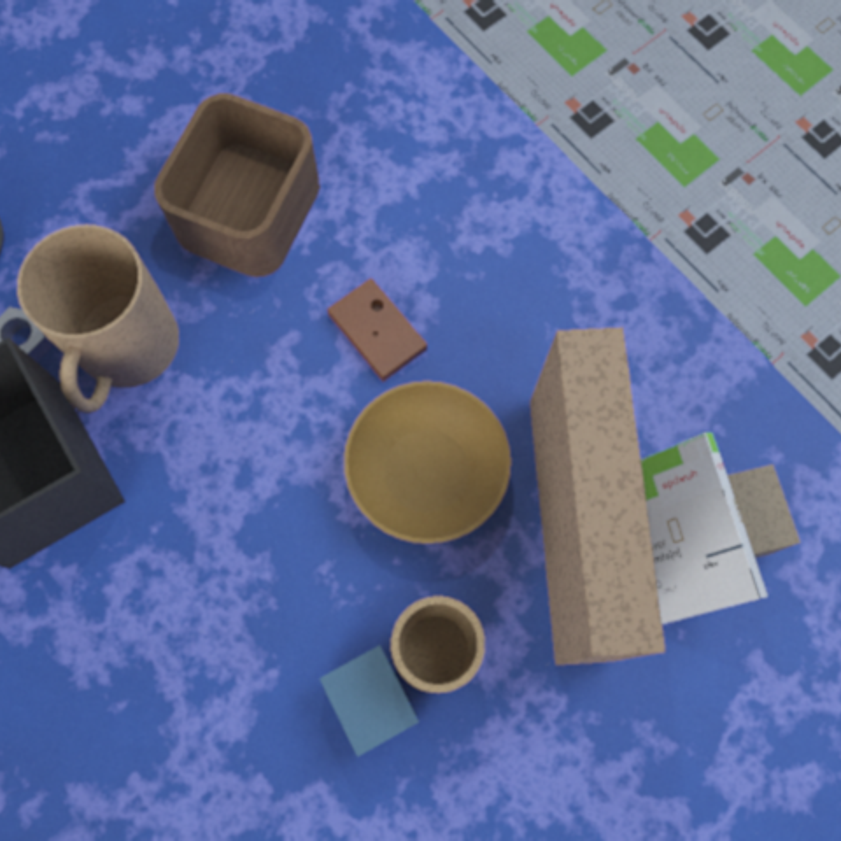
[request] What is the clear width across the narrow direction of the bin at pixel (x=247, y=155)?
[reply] 0.09 m
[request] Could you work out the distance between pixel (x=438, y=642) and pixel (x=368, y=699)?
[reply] 0.07 m
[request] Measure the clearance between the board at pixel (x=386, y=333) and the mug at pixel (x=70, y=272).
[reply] 0.12 m
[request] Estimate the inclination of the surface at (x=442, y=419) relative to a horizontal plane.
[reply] 39°
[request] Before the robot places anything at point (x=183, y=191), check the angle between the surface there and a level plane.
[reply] 90°
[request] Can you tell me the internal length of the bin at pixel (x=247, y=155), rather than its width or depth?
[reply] 0.10 m
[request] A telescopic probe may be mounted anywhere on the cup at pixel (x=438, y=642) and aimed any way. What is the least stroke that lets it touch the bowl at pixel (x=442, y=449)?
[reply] 0.04 m
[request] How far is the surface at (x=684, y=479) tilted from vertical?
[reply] 40°
